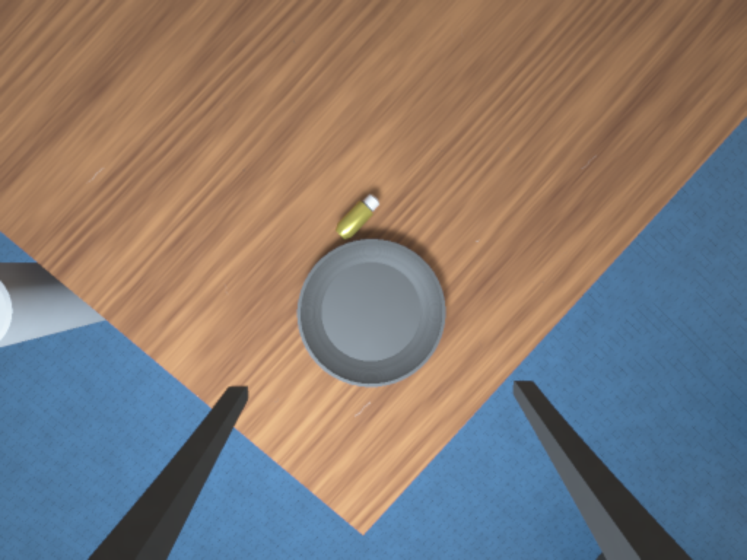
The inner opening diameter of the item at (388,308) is 149 mm.
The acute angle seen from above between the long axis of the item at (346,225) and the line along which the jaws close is 44 deg.
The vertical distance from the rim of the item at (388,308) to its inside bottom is 14 mm.
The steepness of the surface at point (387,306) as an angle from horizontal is 0 deg.
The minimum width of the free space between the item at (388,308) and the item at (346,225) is 8 mm.
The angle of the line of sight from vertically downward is 5 deg.
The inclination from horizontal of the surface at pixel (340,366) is 34 deg.
